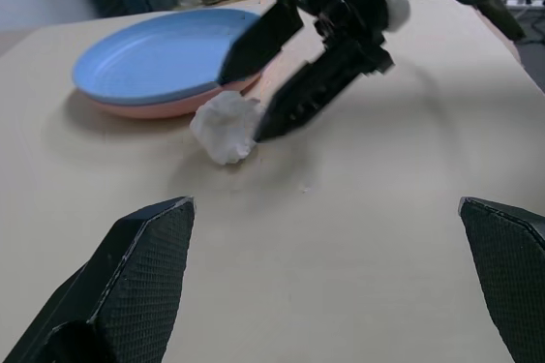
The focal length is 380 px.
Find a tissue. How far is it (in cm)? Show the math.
Location: (224, 125)
Edge pixels: (202, 146), (259, 106)
Span in the image = √((259 − 202)² + (146 − 106)²) = 70 px
Actual span ≈ 5.1 cm
Depth = focal length × actual span ÷ span in the image = 380 × 5.1 ÷ 70 = 27.7 cm
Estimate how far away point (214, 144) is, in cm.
27.3
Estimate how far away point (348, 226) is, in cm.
22.2
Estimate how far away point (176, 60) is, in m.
0.403
